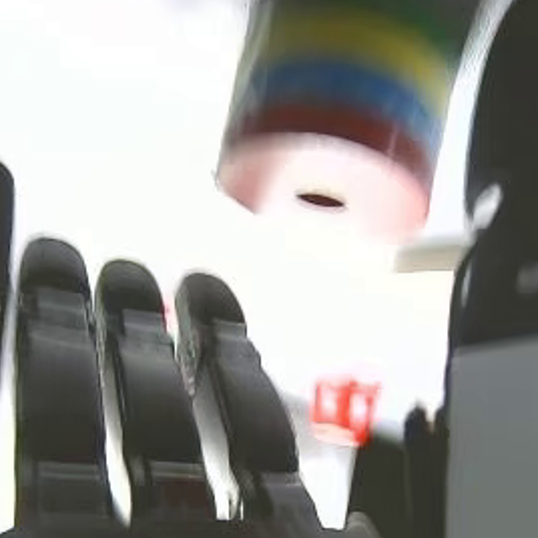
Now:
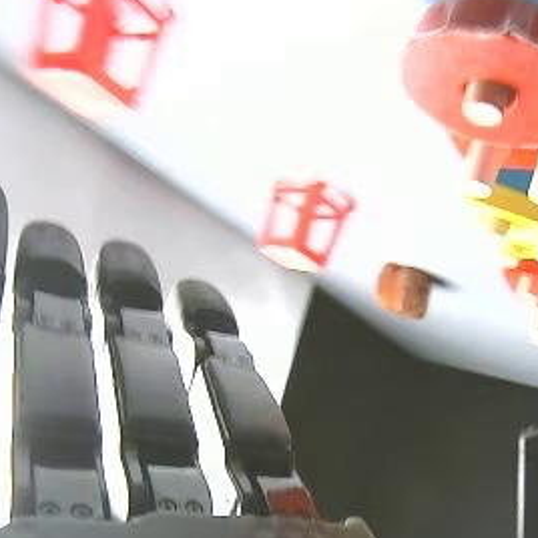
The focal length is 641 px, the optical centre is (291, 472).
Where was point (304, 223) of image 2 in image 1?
[344, 410]
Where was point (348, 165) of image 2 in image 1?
[371, 368]
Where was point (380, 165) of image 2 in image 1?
[395, 368]
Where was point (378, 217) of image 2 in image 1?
[402, 393]
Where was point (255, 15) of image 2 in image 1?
[291, 306]
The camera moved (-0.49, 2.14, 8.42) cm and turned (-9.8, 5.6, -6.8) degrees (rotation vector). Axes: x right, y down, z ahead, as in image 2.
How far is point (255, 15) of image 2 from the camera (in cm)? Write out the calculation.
In image 1: (291, 306)
Lens distortion: too large to triangulate
Depth by eye ≈ 21.4 cm
